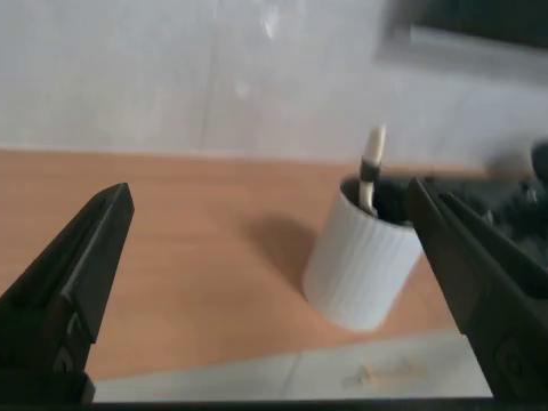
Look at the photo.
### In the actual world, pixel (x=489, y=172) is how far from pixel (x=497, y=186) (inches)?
8.1

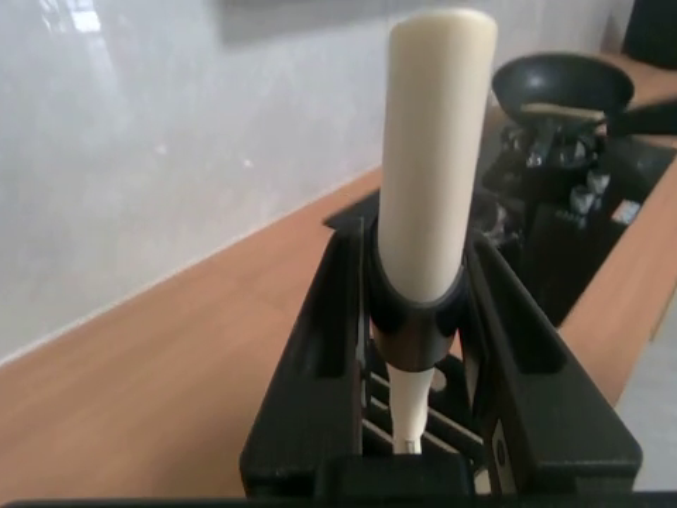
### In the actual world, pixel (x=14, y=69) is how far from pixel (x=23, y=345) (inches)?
13.1

